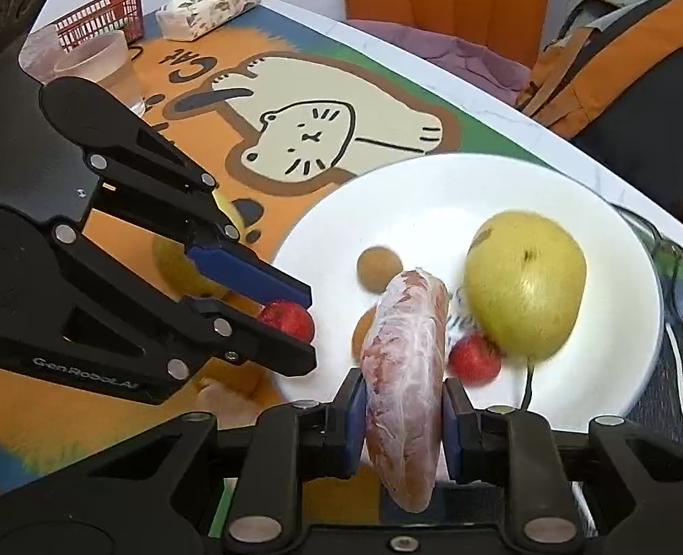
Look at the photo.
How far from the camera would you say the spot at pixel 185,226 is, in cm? From where the picture was taken, the spot at pixel 185,226 is about 20.0 cm away.
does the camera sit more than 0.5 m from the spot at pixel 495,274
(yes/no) No.
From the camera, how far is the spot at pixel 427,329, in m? Along the camera's viewing axis, the spot at pixel 427,329 is 0.143 m out.
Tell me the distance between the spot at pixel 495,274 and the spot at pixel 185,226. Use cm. The actual distance between the spot at pixel 495,274 and the spot at pixel 185,226 is close to 13.8 cm.
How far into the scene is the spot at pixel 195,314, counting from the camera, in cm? The camera is separated from the spot at pixel 195,314 by 16.7 cm.
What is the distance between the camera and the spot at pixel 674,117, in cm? The estimated depth of the spot at pixel 674,117 from the camera is 43.7 cm.
